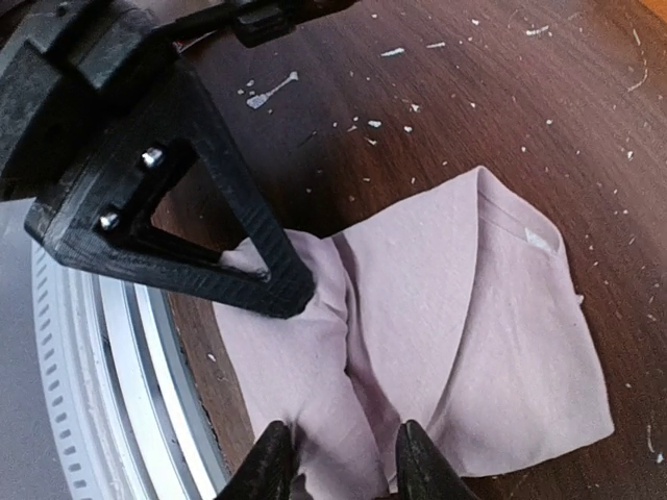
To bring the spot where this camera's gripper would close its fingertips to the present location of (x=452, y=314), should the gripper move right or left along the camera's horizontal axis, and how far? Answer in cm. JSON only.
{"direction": "right", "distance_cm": 3.6}

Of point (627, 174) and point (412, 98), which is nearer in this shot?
point (627, 174)

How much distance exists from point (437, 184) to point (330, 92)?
0.07 metres

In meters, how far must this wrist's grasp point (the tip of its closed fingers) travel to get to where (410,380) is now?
0.03

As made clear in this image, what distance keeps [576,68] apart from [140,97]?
0.18m

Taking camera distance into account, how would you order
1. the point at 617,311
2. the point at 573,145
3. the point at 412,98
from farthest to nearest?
the point at 412,98 > the point at 573,145 > the point at 617,311

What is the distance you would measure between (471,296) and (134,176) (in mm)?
109

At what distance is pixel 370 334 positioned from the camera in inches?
4.70

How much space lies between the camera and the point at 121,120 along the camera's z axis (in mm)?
75

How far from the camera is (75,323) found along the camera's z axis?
0.568ft

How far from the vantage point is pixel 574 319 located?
0.335ft

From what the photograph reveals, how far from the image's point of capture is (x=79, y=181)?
0.248ft

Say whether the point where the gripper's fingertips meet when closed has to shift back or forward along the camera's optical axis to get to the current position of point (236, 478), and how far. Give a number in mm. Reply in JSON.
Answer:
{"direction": "back", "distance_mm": 30}

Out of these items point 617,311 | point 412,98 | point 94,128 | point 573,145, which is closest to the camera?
point 94,128

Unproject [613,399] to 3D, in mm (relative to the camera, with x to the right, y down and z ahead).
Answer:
(97, 54, 91)

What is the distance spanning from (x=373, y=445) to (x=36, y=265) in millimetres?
271

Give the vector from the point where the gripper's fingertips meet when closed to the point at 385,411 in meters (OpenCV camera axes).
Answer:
(0.014, 0.000, 0.018)

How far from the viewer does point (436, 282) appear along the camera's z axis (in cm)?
11.6

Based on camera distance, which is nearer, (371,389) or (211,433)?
(371,389)

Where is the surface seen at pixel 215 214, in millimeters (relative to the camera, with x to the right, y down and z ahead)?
(-60, -16, 164)

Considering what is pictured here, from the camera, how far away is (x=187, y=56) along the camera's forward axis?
22.0 cm

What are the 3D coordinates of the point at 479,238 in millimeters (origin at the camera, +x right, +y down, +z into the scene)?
(50, -3, 118)

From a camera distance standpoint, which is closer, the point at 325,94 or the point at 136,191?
the point at 136,191

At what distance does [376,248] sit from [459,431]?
71 millimetres

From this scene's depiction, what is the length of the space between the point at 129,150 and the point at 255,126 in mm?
103

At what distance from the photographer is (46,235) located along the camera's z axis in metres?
0.07

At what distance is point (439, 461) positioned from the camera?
2.64 inches
